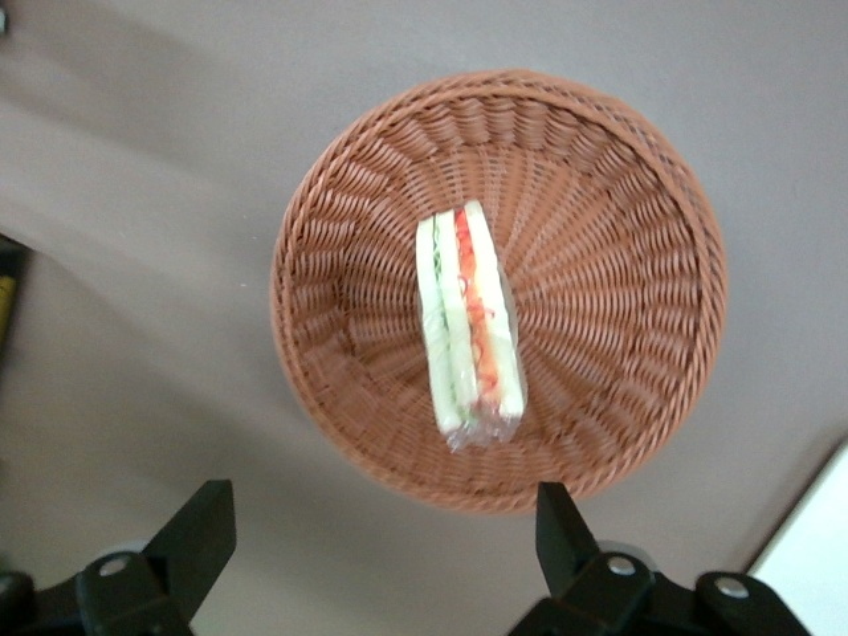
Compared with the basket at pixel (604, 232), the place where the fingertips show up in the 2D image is lower.
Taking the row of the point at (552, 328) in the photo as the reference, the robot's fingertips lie below it.
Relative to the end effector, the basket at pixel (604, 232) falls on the right.
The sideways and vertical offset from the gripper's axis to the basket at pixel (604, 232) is 13cm to the right and 8cm up.
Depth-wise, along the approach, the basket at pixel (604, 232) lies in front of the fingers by 20cm.
